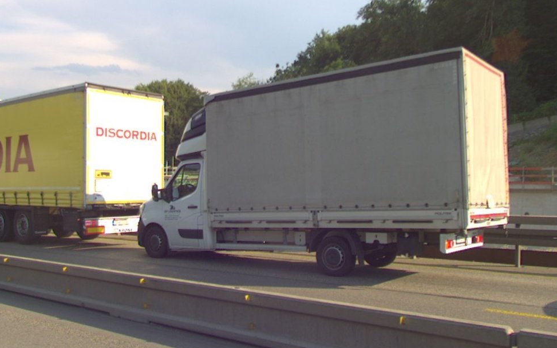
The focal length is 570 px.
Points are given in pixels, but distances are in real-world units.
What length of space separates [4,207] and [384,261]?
10.5m

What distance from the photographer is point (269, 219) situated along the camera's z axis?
34.0 ft

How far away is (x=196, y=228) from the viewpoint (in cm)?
1141

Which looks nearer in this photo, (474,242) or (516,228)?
(474,242)

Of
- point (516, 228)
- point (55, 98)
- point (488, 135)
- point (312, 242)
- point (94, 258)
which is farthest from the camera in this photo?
point (55, 98)

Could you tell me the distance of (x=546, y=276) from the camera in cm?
1041

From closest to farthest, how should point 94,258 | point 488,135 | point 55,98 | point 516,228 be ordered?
point 488,135, point 516,228, point 94,258, point 55,98

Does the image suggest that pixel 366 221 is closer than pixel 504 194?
Yes

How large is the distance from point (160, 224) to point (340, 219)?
4.29 m

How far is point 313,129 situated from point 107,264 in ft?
17.1

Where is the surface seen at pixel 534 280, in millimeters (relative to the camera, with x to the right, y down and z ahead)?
(4082, 1681, 9766)

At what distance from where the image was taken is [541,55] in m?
75.0

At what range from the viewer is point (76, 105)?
13125 millimetres

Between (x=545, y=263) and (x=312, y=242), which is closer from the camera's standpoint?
(x=312, y=242)

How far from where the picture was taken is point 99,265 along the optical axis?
1137 centimetres

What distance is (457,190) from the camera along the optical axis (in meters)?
8.54

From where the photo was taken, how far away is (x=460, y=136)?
8511mm

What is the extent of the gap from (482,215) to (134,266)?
6.46 m

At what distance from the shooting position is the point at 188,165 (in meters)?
11.7

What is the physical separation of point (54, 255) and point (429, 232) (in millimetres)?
8569

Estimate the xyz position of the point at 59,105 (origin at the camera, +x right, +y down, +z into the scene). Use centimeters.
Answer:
(-549, -168, 1375)

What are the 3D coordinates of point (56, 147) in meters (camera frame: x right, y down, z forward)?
(-5.58, -0.65, 13.79)

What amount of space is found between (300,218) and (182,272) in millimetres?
2355
